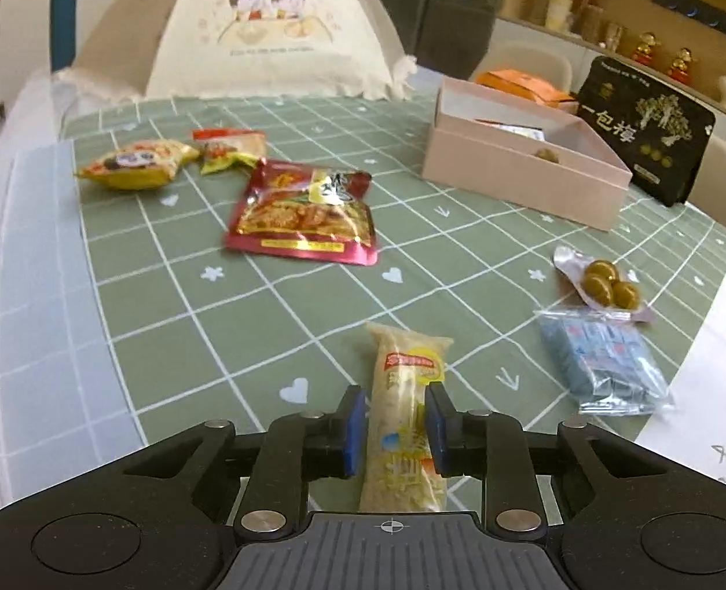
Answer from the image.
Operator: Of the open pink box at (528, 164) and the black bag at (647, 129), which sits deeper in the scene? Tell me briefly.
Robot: The black bag sits farther back.
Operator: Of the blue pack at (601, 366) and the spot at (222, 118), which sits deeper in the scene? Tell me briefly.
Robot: The spot at (222, 118) sits farther back.
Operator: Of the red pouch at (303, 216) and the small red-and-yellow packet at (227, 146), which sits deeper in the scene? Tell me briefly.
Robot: The small red-and-yellow packet sits farther back.
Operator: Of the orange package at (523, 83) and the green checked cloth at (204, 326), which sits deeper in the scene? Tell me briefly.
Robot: The orange package sits farther back.
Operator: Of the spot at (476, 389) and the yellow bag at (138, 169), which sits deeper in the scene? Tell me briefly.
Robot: The yellow bag at (138, 169) sits farther back.
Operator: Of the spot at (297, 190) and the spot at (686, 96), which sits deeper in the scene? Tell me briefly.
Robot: The spot at (686, 96) sits farther back.
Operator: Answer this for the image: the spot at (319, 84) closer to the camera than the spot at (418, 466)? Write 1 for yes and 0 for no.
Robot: 0
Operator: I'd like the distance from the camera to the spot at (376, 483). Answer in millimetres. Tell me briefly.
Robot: That's 128 millimetres.
